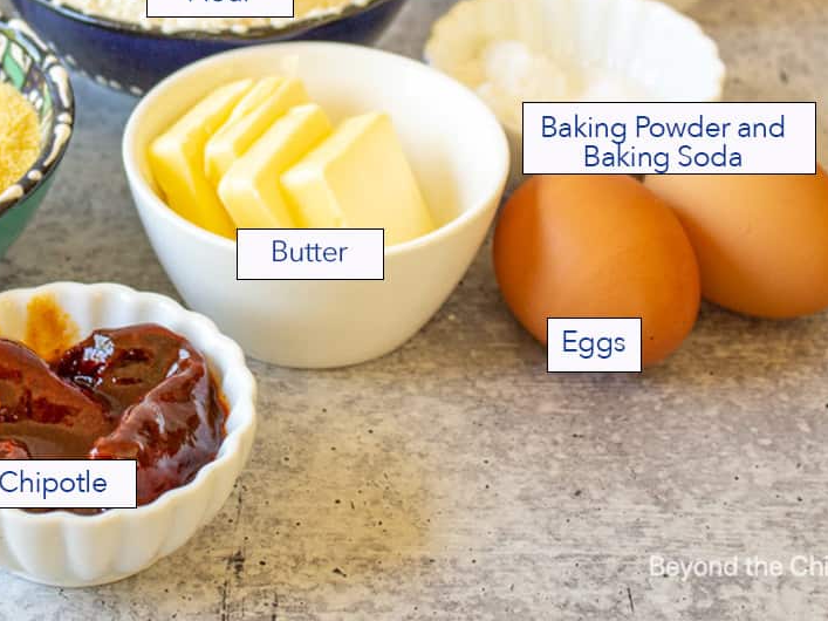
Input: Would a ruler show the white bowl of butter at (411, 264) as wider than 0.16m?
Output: no
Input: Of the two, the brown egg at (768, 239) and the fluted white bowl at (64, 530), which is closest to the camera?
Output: fluted white bowl
